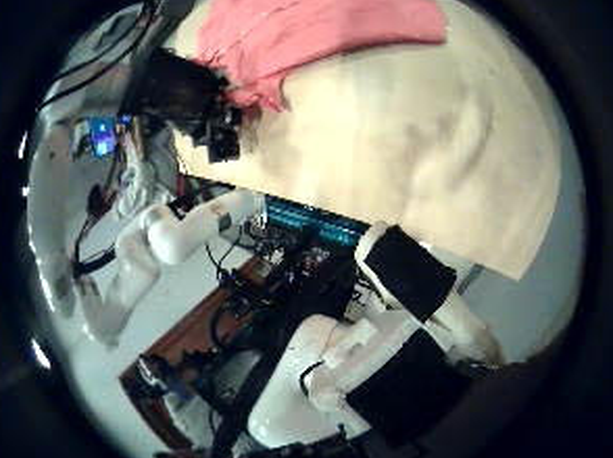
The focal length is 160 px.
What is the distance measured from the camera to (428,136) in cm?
18.2

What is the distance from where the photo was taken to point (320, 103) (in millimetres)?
230

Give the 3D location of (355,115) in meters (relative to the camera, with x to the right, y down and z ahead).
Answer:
(0.084, -0.187, 0.218)

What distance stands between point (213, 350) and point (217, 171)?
688 mm

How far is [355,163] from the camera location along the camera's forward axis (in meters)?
0.262

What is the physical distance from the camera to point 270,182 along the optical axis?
373mm

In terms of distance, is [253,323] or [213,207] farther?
[253,323]

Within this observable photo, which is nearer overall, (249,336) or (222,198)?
(222,198)

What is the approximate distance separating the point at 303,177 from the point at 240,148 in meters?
0.196

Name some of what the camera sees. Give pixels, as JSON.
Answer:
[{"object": "garment", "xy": [313, 26]}]

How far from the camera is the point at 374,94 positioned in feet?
0.612

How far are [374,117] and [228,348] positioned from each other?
2.756 feet

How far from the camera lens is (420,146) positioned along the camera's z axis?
197mm

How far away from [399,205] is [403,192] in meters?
0.024

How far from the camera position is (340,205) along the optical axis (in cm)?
31.7

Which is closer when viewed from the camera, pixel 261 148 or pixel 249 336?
pixel 261 148

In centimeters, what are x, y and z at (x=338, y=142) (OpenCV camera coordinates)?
(5.9, -15.4, 25.6)

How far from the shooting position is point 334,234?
1.375 feet
